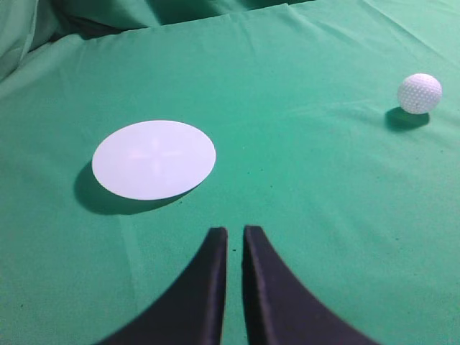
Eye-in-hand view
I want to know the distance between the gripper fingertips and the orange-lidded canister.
I'd need a view that shows the orange-lidded canister, and this one doesn't.
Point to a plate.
(154, 159)
